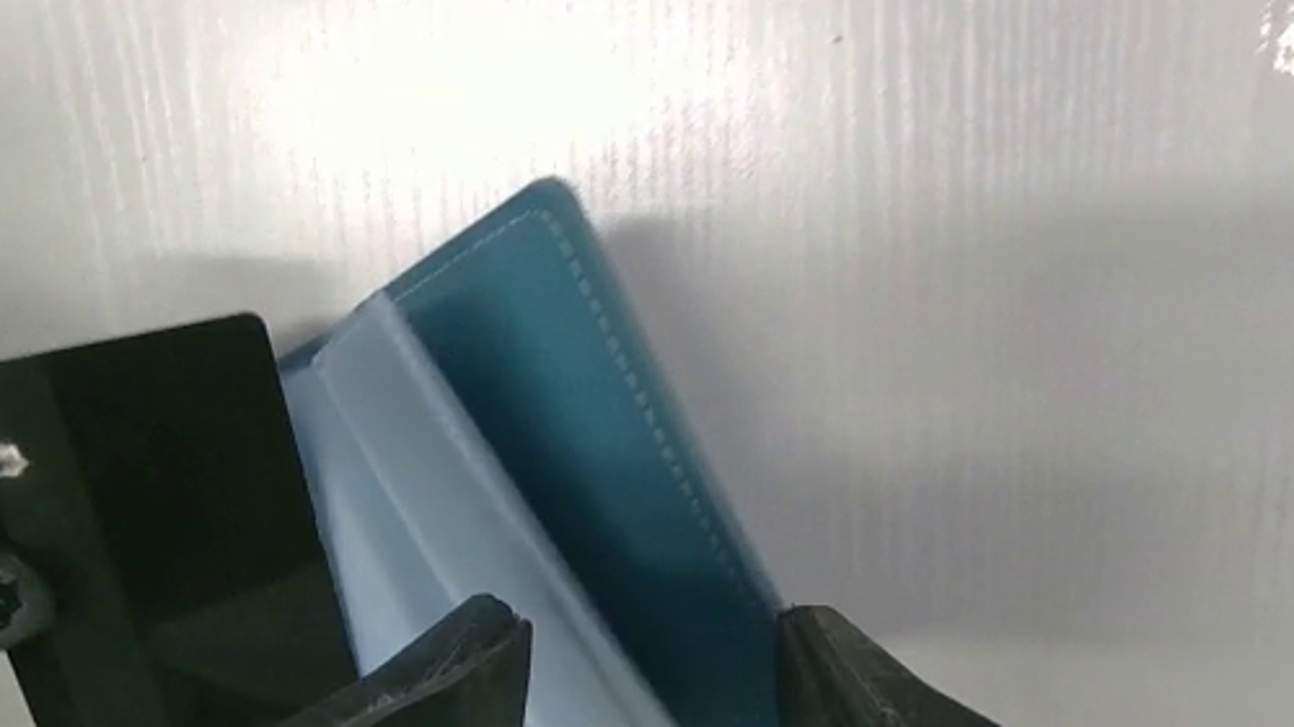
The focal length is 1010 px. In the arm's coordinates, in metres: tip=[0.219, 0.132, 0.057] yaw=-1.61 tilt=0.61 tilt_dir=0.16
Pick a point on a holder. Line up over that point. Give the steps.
Holder: at (593, 448)
Spot straight below the gripper: (662, 600)
Error right in the image ≈ -0.011 m
Error up in the image ≈ 0.024 m
Image right, in the arm's axes = (cos(yaw), sin(yaw)) = (cos(-1.61), sin(-1.61)) = (-0.039, -0.999)
Image up, in the arm's axes = (-sin(yaw), cos(yaw)) = (0.999, -0.039)
Move = error right × image right + error up × image up = -0.011 × (-0.039, -0.999) + 0.024 × (0.999, -0.039) = (0.024, 0.010) m
New position = tip + move = (0.219, 0.132) + (0.024, 0.010) = (0.243, 0.142) m
Distance to move = √(0.024² + 0.010²) = 0.026 m
Lined up to begin with (within 0.02 m)? 0.026 ≥ 0.02, so no
